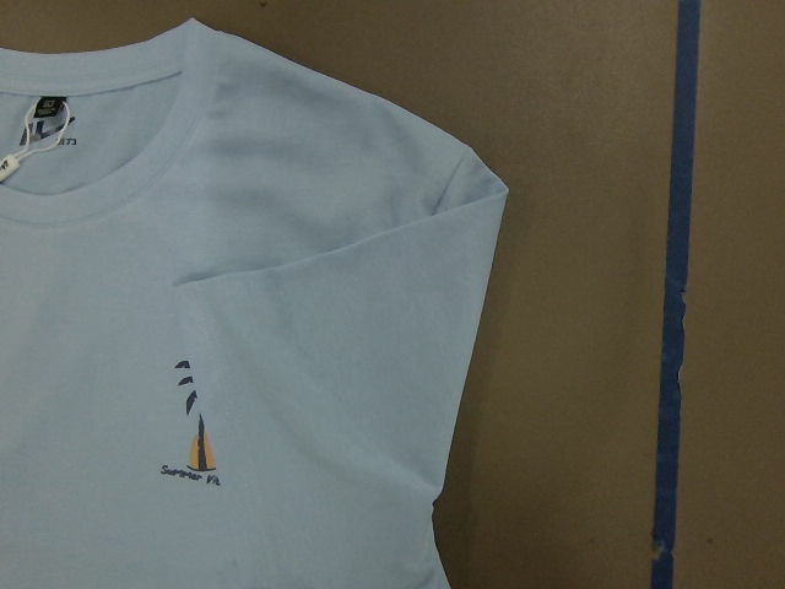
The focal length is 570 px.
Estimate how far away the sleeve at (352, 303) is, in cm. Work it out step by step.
Real span ≈ 13.8 cm
Edge pixels: (221, 274), (476, 331)
Apparent span = sqrt((476 - 221)^2 + (331 - 274)^2) = 261 px
Distance from the camera = focal length * real span / apparent span = 570 * 13.8 / 261 = 30.1 cm
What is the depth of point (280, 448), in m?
0.30
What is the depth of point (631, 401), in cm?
27.6
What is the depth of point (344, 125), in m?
0.29
